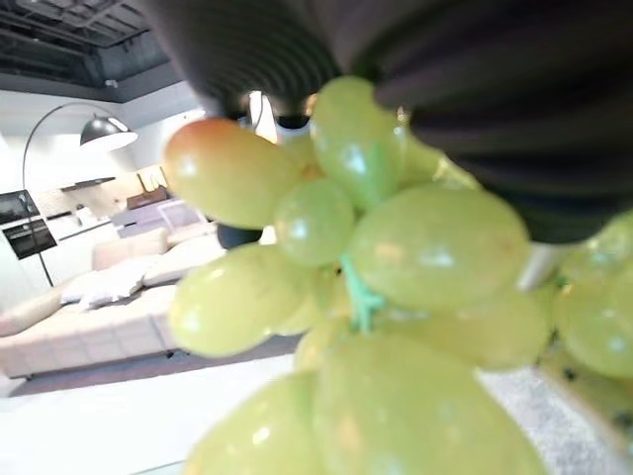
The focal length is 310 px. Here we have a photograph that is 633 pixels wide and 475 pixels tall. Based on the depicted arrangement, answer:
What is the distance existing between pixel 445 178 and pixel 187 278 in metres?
0.069

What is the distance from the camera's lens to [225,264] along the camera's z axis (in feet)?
0.250

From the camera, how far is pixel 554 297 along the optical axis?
0.100 meters

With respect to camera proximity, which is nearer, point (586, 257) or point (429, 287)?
point (429, 287)

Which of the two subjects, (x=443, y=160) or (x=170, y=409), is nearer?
(x=443, y=160)

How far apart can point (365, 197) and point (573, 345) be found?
0.241 feet

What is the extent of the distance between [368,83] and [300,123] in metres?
0.031

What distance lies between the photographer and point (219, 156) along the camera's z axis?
0.225 feet

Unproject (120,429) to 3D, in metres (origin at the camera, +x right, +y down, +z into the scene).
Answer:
(-0.932, 0.812, 1.393)

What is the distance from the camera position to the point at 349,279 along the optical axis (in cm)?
7.8

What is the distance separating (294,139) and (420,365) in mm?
72

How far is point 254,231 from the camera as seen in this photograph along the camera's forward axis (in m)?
0.090

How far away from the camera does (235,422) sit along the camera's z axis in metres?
0.069

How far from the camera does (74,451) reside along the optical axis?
1.330 meters

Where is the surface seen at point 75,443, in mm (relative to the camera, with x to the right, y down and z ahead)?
(-1130, 871, 1373)

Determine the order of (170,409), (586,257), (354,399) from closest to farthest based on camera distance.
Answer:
(354,399) → (586,257) → (170,409)

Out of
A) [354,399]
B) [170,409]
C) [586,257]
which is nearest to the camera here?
[354,399]

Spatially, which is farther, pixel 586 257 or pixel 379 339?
pixel 586 257

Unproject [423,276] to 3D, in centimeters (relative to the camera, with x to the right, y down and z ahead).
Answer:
(2.0, 0.5, 6.2)

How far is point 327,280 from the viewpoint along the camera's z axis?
3.52 inches

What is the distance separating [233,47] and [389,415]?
7.7cm

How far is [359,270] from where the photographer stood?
0.072 m
